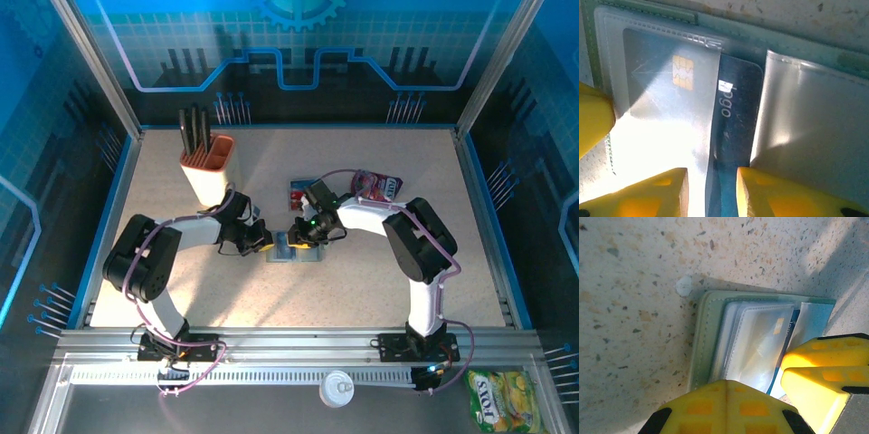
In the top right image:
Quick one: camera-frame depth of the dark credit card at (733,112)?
8.6 centimeters.
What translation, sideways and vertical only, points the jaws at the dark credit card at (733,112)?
Right: 0.6 centimeters, up: 2.5 centimeters.
